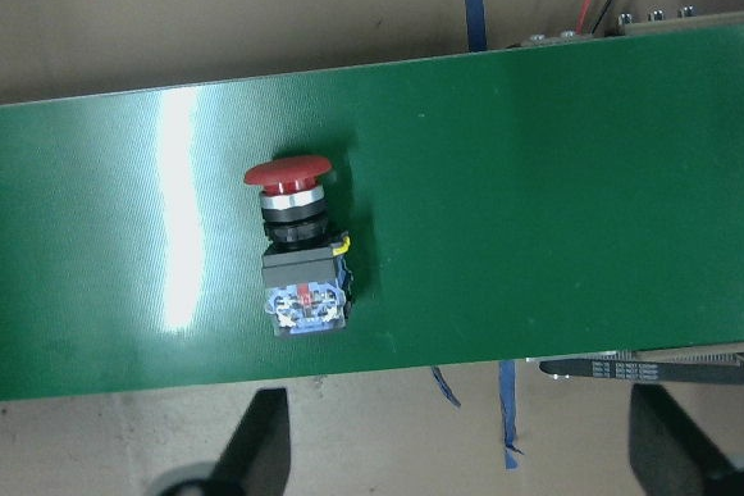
Prompt: The length of the red button is what? I need it in inches.
Response: roughly 1.4 in

Prompt: the depth at the red button? I need it in inches.
Response: roughly 10.1 in

